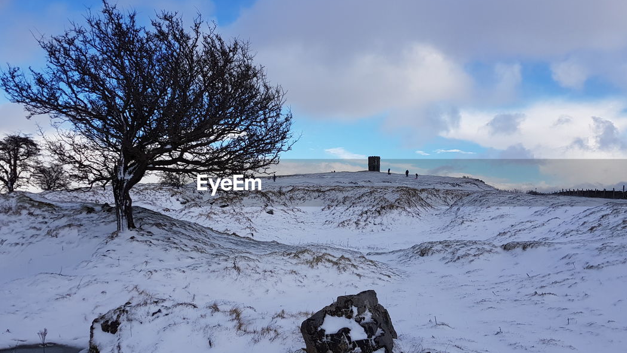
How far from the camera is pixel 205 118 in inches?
537

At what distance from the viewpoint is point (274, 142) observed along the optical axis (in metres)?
15.5

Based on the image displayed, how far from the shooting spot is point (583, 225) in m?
18.2

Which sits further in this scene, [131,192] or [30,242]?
[131,192]

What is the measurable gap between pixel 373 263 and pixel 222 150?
715cm

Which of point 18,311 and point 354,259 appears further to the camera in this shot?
point 354,259

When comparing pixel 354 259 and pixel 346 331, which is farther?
pixel 354 259

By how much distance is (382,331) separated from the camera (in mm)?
6141

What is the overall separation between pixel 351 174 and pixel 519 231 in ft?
143

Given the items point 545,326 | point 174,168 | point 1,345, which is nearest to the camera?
point 1,345

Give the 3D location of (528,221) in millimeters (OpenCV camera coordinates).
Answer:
(11628, 2421, 22375)

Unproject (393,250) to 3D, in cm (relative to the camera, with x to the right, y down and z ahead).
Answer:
(425, 398, 2171)

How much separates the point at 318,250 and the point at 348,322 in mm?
11173

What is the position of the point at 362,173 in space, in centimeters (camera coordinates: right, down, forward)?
(784, -51, 6547)

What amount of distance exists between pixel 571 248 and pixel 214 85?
1293 centimetres

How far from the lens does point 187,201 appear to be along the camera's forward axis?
3956 cm

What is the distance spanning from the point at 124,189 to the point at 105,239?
6.40 ft

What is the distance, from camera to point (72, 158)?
45.6 feet

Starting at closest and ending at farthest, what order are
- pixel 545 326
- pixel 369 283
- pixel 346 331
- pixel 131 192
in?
pixel 346 331, pixel 545 326, pixel 369 283, pixel 131 192

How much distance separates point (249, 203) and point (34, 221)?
23.1 m

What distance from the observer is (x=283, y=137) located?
1574 centimetres

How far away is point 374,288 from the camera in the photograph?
12.4 meters

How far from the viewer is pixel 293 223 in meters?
32.9
